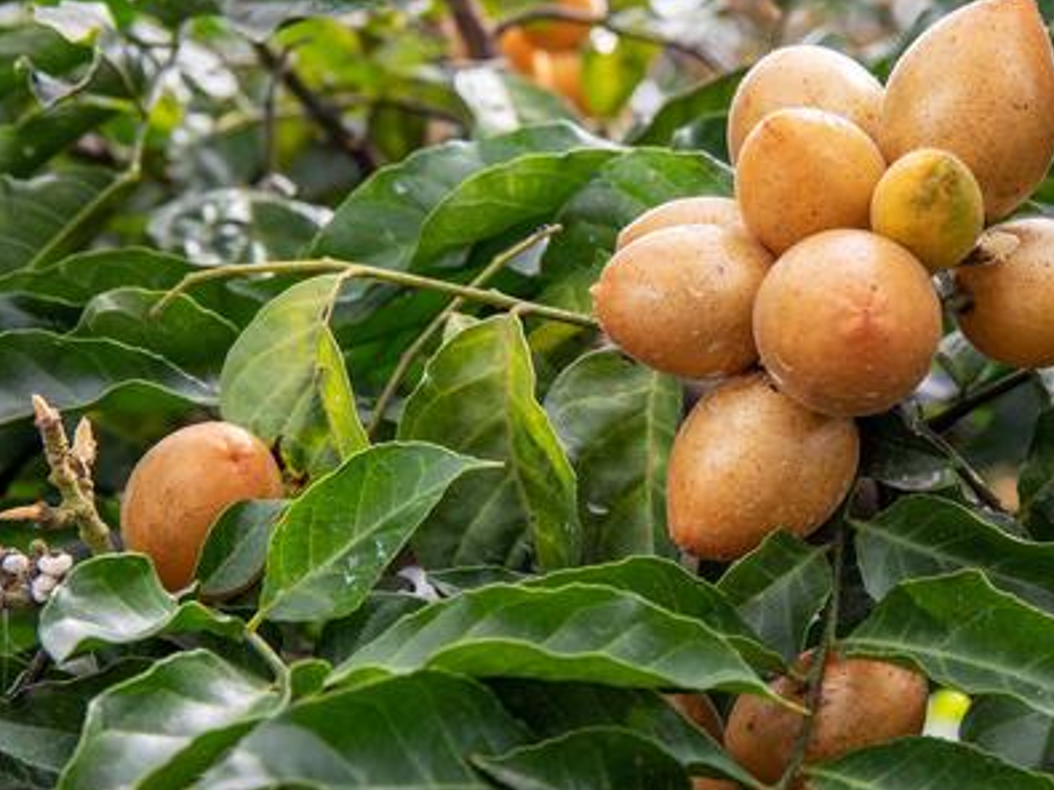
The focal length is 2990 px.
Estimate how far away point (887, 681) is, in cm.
66.0
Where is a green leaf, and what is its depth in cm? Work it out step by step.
Location: (559, 641)
Edges: (356, 652), (756, 673)
Apparent span = √((756 - 356)² + (673 - 652)²) = 401 px
True span ≈ 8.1 cm
Distance from the camera = focal length · true span / apparent span = 2990 · 8.1 / 401 = 60.4 cm
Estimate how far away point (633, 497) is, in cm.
71.4
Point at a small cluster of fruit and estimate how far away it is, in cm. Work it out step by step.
Location: (855, 262)
Edges: (668, 529), (1052, 49)
Apparent span = √((1052 - 668)² + (529 - 49)²) = 615 px
True span ≈ 13.7 cm
Distance from the camera = focal length · true span / apparent span = 2990 · 13.7 / 615 = 66.6 cm
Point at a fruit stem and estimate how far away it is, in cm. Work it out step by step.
Location: (382, 278)
Edges: (164, 294), (596, 321)
Apparent span = √((596 - 164)² + (321 - 294)²) = 433 px
True span ≈ 10.4 cm
Distance from the camera = focal length · true span / apparent span = 2990 · 10.4 / 433 = 71.8 cm
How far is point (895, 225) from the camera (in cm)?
65.5
